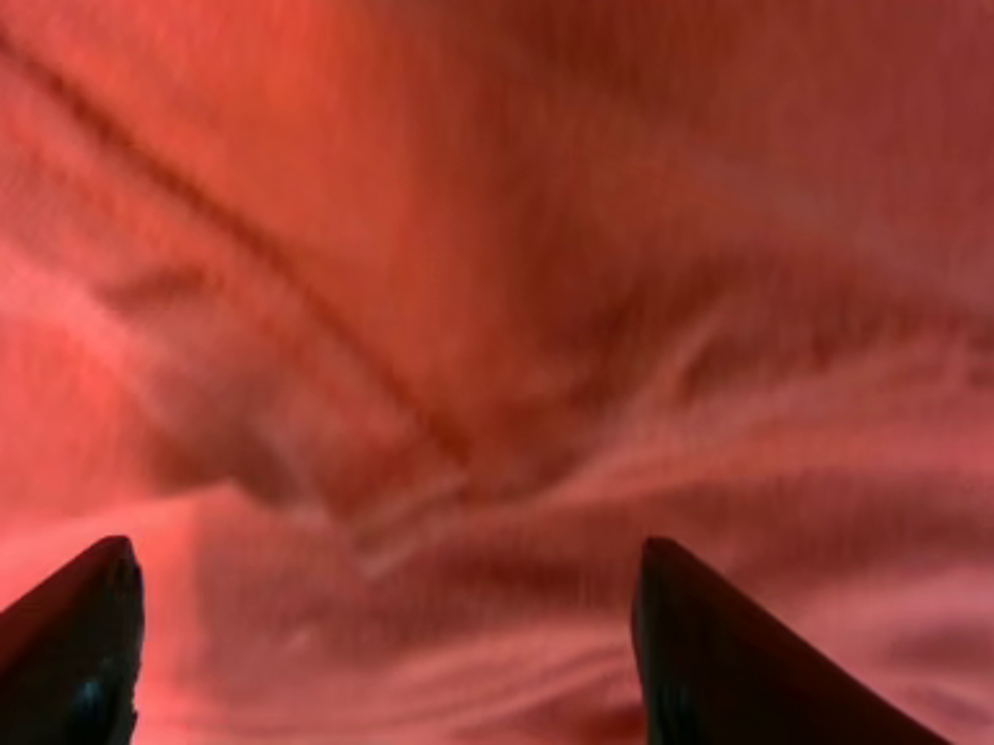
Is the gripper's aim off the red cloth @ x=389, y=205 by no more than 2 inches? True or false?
true
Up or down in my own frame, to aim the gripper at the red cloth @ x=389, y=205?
up
